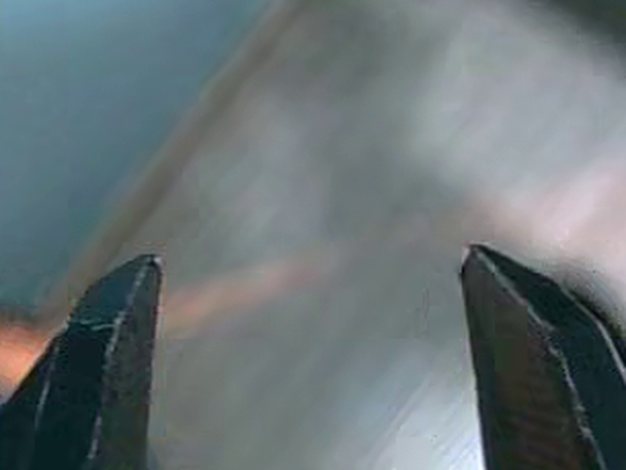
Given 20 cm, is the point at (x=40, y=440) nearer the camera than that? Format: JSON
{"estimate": true}

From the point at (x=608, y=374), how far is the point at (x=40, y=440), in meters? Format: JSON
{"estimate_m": 0.053}

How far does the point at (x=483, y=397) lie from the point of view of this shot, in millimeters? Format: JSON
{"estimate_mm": 105}

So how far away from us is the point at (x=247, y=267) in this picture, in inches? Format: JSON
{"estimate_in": 29.1}

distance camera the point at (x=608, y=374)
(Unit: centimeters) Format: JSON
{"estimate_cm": 8.4}

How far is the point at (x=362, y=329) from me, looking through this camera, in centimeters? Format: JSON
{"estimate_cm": 72.2}

